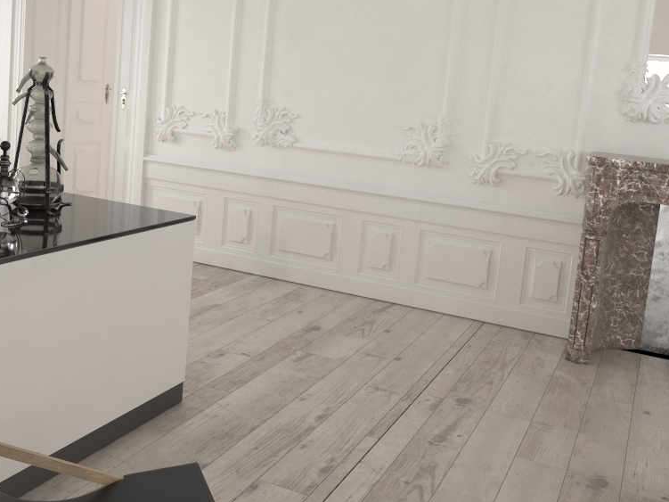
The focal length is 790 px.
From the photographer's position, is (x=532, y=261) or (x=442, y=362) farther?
(x=532, y=261)

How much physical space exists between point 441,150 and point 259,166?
1.45m

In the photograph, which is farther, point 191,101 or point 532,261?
point 191,101

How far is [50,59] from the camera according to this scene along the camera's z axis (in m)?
7.08

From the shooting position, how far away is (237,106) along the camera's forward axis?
5.98 m

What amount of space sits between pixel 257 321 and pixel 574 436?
6.73 feet

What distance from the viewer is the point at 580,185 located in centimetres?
506

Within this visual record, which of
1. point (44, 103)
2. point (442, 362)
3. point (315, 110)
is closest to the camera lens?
point (44, 103)

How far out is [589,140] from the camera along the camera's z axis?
198 inches

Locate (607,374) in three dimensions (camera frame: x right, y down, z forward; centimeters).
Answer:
(158, 70, 471)

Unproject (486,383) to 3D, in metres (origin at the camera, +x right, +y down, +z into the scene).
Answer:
(0.82, 0.71, 4.36)

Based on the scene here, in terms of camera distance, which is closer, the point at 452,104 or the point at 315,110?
the point at 452,104

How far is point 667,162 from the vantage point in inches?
181

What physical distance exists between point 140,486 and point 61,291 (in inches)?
35.3

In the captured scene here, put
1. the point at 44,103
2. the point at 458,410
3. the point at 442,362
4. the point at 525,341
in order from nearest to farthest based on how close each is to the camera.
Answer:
the point at 44,103 < the point at 458,410 < the point at 442,362 < the point at 525,341

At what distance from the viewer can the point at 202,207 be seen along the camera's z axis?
6.25 metres

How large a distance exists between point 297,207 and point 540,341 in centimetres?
197

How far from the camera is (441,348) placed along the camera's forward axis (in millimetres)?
4868

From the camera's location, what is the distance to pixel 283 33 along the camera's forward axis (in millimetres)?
5734

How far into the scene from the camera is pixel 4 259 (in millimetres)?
2534

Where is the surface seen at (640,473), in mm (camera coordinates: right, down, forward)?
(1307, 940, 3518)

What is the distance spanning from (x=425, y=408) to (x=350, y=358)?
69 centimetres

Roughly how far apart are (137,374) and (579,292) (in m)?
2.71
